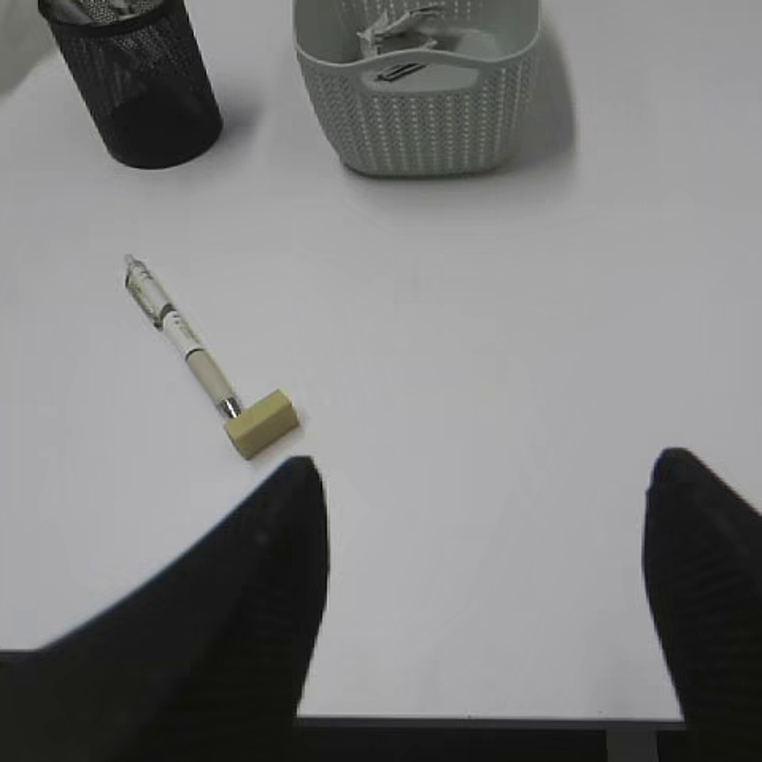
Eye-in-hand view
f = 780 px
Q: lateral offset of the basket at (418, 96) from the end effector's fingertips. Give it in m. Left 0.034 m
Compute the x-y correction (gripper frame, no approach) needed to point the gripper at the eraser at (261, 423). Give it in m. Left 0.105 m and down 0.110 m
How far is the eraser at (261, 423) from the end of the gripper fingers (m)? Around 0.273 m
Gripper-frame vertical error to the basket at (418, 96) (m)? Up 0.023 m
